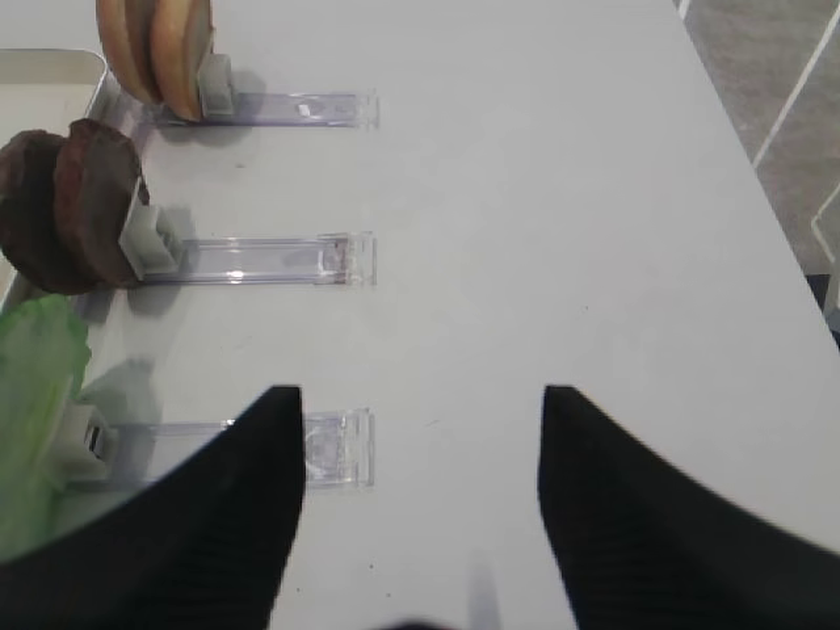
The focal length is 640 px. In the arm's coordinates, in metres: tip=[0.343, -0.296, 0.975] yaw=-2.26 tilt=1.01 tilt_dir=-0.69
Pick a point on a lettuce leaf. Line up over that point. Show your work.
Lettuce leaf: pixel (32, 406)
Going straight down, the gripper lands at: (414, 621)
Gap right in the image ≈ -0.162 m
Gap up in the image ≈ 0.070 m
Image right, in the arm's axes = (cos(yaw), sin(yaw)) = (cos(-2.26), sin(-2.26)) = (-0.636, -0.772)
Image up, in the arm's axes = (-sin(yaw), cos(yaw)) = (0.772, -0.636)
Move = gap right × image right + gap up × image up = -0.162 × (-0.636, -0.772) + 0.070 × (0.772, -0.636) = (0.157, 0.081) m
New position = tip + move = (0.343, -0.296) + (0.157, 0.081) = (0.500, -0.215) m
Distance to move = √(0.157² + 0.081²) = 0.177 m
Already lined up (within 0.02 m)? 0.177 ≥ 0.02, so no
